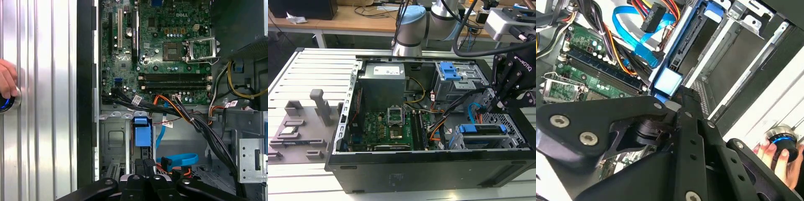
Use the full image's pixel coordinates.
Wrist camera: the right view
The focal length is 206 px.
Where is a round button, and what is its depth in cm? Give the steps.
Position in the image: (781, 139)
Edges: (775, 127), (794, 160)
Apparent size = sqrt((794 - 775)**2 + (160 - 127)**2) = 38 px
True size ~ 7.6 cm
Distance = focal length * true size / apparent size = 206 * 7.6 / 38 = 41.2 cm
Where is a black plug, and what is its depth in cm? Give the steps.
Position in the image: (653, 13)
Edges: (646, 33), (660, 4)
Apparent size = sqrt((660 - 646)**2 + (33 - 4)**2) = 32 px
True size ~ 2.6 cm
Distance = focal length * true size / apparent size = 206 * 2.6 / 32 = 16.7 cm
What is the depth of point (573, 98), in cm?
38.6
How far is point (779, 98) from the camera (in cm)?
40.6
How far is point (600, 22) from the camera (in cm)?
26.9
